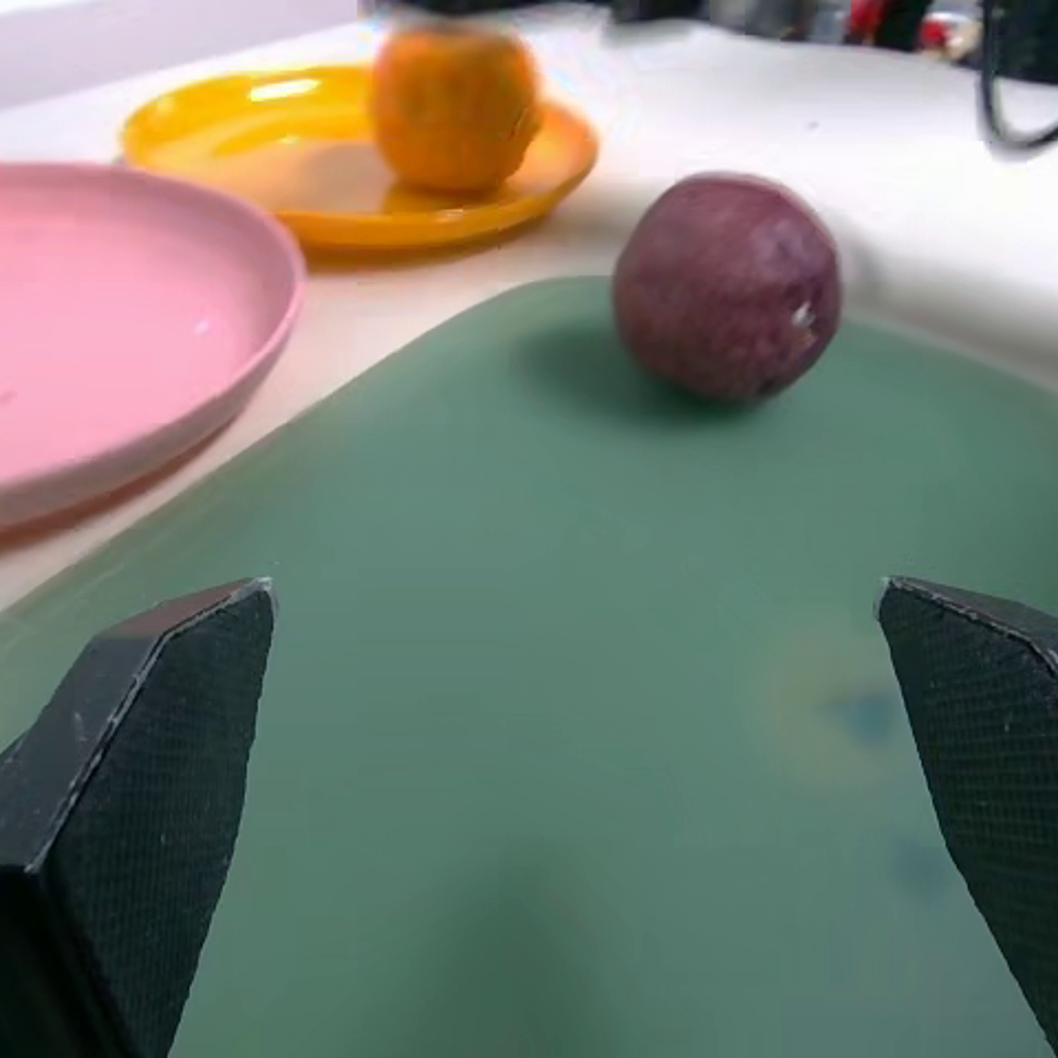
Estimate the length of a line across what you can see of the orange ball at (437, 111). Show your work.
True size ≈ 6.7 cm
Opposite edges: (371, 111), (536, 111)
Size in pixels = 536 - 371 = 165 px
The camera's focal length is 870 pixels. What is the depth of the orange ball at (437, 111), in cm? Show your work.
Depth = focal length × true size / size in pixels = 870 × 6.7 / 165 = 35.3 cm
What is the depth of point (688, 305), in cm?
22.5
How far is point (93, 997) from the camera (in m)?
0.060
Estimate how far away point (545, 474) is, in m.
0.223
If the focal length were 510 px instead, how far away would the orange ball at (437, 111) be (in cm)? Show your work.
Depth = focal length × true size / size in pixels = 510 × 6.7 / 165 = 20.7 cm
